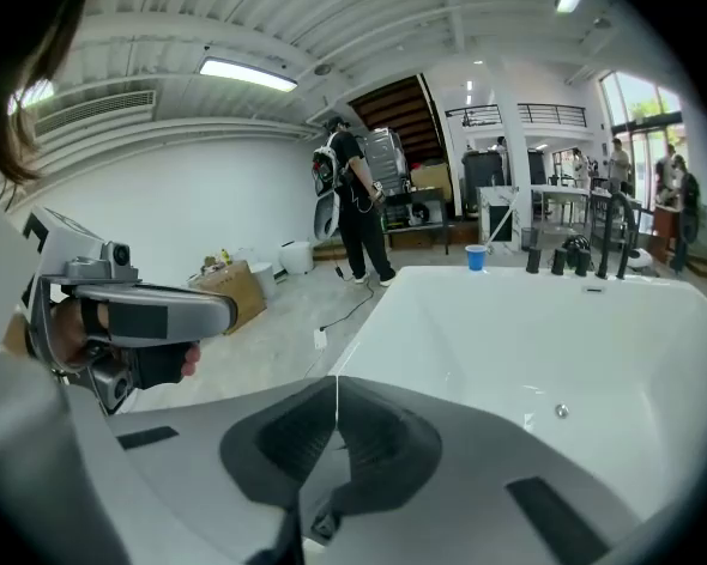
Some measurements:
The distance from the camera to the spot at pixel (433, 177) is 2.21 m.
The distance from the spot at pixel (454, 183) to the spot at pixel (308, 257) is 2.49 m.
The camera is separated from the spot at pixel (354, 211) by 1.59 m.
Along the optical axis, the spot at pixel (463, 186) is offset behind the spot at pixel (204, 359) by 1.11 m.
